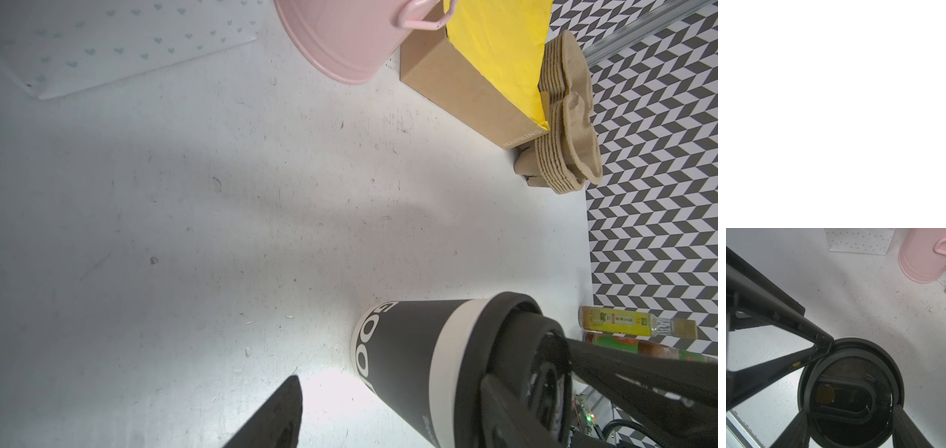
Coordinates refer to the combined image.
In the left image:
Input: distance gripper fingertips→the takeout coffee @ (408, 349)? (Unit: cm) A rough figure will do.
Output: 4
